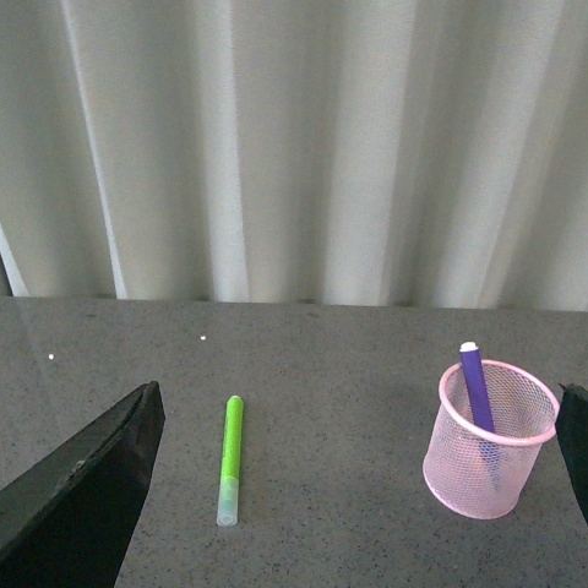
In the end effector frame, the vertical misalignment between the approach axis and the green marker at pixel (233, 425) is 25.6 cm down.
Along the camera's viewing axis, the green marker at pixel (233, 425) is 45.1 cm out.
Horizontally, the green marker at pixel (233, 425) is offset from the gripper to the left.
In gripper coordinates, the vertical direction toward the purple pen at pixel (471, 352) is down.
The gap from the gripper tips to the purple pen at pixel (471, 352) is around 31.2 cm.
